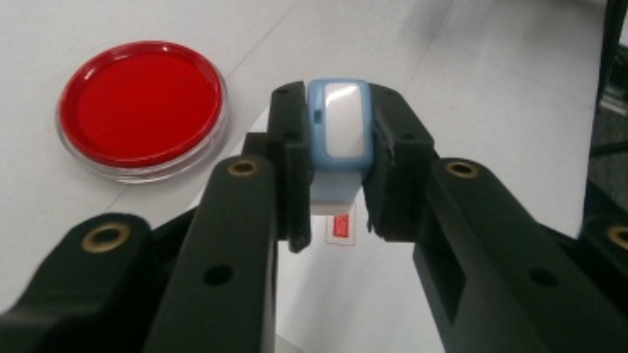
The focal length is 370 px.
Is the round red dish at <143, 106> more than 1 inch in width?
A: No
B: Yes

B

From where this photo was taken, how far away is the small blue-and-white stamp at <338, 128>?
A: 2.1 inches
B: 3.9 inches
C: 1.2 inches

B

How far off is the round red dish at <143, 106> from the small blue-and-white stamp at <338, 128>?
A: 8.5 inches
B: 4.8 inches

B

How much distance separates the camera from the round red dish at <143, 106>?
A: 7.1 inches
B: 3.8 inches
C: 13.1 inches

A

